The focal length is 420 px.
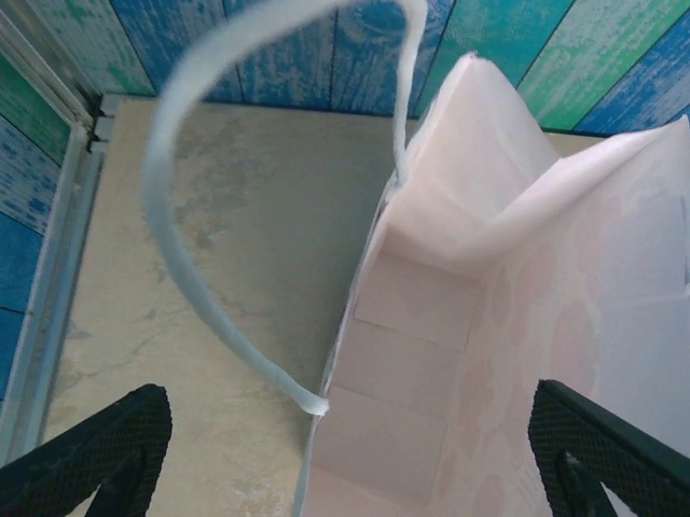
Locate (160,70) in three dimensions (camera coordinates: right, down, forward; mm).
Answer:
(-189, -191, 422)

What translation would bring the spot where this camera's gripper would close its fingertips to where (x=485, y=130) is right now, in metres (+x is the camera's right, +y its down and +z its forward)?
(0.061, -0.090, 0.089)

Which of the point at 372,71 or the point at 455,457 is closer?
the point at 455,457

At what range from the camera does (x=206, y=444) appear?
0.355 meters

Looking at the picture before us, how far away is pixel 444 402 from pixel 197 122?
368 millimetres

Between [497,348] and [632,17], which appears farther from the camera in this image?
[632,17]

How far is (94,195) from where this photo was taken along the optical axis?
0.414 m

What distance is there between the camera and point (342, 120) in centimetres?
45.0

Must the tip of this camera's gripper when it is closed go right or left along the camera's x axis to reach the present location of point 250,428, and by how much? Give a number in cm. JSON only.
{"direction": "left", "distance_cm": 8.4}

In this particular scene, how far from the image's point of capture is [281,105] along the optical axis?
1.520 feet

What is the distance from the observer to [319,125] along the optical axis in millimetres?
445

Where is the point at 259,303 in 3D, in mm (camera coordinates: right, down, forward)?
(-81, 41, 390)

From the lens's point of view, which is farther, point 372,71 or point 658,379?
point 372,71

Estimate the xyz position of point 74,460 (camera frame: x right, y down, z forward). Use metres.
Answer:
(-0.042, 0.031, 0.064)

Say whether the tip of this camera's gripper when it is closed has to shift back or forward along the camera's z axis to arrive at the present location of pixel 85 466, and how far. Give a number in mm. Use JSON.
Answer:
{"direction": "back", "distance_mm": 29}

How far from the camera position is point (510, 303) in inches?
12.10

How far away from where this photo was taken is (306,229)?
41.4cm

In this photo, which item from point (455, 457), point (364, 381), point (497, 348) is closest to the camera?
point (497, 348)

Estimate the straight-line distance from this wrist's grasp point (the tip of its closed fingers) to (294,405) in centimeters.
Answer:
29.4

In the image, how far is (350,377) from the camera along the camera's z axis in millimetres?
380

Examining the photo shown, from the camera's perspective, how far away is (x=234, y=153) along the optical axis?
429 millimetres

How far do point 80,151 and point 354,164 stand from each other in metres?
0.289

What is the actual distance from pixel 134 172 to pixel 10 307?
0.552ft

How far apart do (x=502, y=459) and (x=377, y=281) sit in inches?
7.48

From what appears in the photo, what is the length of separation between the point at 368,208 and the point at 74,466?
37.5 centimetres

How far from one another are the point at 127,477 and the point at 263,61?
15.87 inches

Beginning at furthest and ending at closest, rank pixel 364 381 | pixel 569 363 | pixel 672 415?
pixel 364 381 > pixel 569 363 > pixel 672 415
